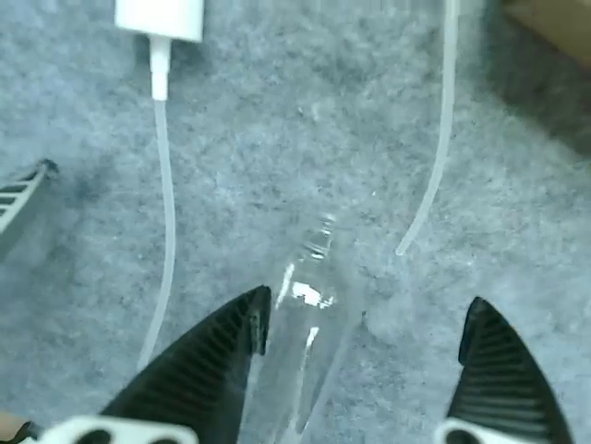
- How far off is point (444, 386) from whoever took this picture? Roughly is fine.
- 0.18 metres.
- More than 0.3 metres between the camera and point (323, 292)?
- Nope.
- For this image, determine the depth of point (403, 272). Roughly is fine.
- 0.16 metres.
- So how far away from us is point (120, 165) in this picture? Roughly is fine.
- 0.14 metres.
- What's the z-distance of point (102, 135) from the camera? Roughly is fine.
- 0.14 metres.
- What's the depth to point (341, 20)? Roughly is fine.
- 0.12 metres.
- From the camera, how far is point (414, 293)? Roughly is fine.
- 0.16 metres.
